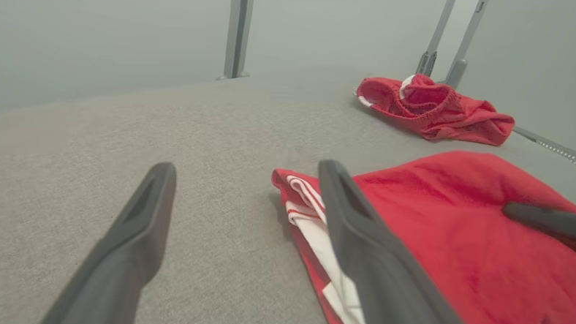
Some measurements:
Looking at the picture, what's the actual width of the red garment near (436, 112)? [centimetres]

7.2 centimetres.

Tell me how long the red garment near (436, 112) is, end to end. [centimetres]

19.3 centimetres.

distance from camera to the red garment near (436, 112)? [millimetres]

425 millimetres.

